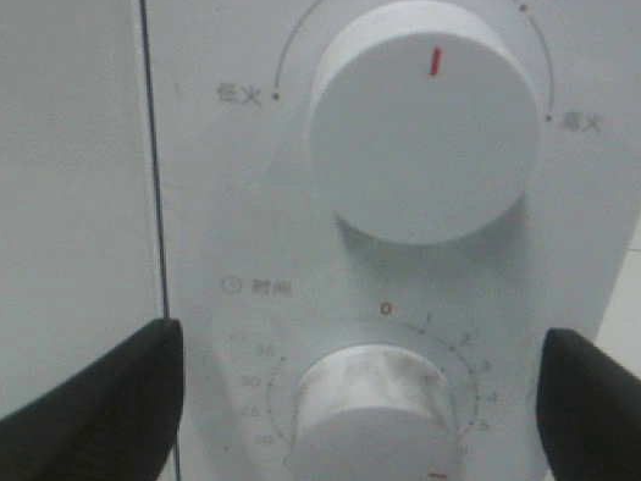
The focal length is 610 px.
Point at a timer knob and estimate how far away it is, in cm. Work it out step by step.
Position in the image: (375, 426)
Opposite edges: (293, 432), (458, 432)
Size in pixels = 458 - 293 = 165 px
Physical size: about 3.4 cm
Depth = focal length * physical size / size in pixels = 610 * 3.4 / 165 = 12.6 cm
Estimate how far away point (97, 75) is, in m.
0.105
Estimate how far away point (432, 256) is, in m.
0.123
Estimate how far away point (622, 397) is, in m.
0.097
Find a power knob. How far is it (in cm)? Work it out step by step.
Position in the image: (424, 138)
Opposite edges: (423, 0), (423, 243)
Size in pixels = 243 - 0 = 243 px
Physical size: about 3.9 cm
Depth = focal length * physical size / size in pixels = 610 * 3.9 / 243 = 9.8 cm
